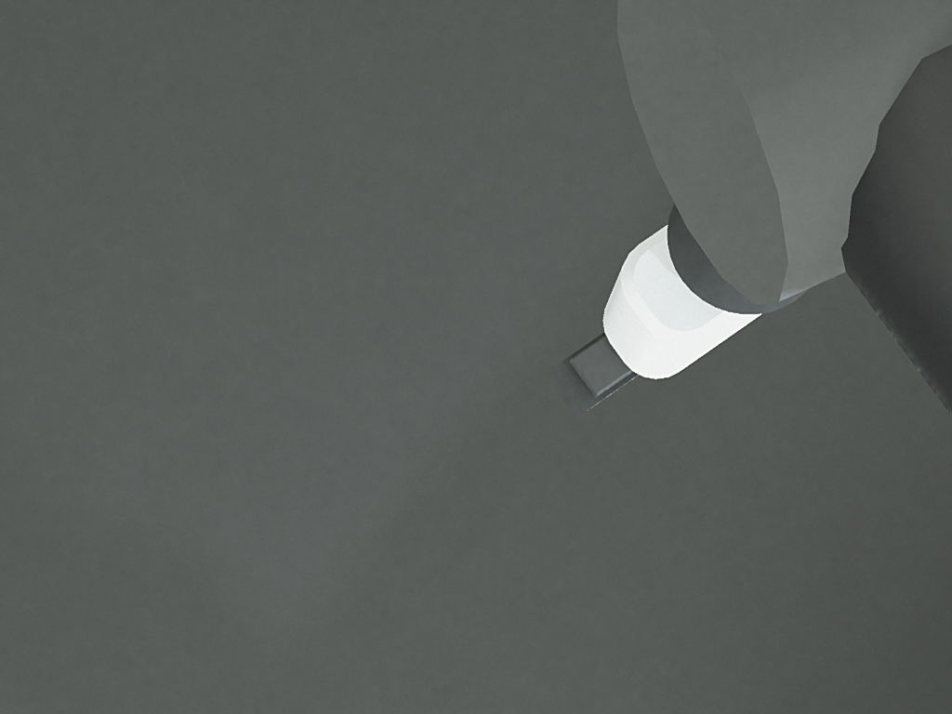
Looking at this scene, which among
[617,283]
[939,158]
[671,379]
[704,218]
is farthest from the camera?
[671,379]

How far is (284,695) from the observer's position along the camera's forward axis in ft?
4.404

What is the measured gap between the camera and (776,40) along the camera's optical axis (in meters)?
0.209

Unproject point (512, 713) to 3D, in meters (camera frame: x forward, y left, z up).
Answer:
(1.338, -0.036, -0.346)

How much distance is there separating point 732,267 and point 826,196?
3.8 centimetres

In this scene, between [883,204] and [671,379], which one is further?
[671,379]

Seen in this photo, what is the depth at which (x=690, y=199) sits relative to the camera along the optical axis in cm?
25.7

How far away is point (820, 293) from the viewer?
4.680ft

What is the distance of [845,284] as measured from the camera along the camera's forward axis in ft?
4.687

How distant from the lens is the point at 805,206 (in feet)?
0.701

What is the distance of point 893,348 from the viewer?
1.414 m

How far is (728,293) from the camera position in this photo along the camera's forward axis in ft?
1.094

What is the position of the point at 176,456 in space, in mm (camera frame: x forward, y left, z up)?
(1393, 303, -101)

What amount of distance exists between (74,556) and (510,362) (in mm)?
478

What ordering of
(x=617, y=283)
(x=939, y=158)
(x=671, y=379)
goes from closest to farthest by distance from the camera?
(x=939, y=158), (x=617, y=283), (x=671, y=379)

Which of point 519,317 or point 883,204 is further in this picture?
point 519,317

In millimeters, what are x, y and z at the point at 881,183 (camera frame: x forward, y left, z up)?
(211, -62, 27)

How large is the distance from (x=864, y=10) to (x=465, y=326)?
1.213 m

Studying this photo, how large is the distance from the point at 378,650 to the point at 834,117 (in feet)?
3.925

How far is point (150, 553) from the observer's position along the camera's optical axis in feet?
4.503

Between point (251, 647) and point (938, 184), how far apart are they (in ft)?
4.019

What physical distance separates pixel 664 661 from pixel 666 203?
0.470 metres

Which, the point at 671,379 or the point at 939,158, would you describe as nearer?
the point at 939,158
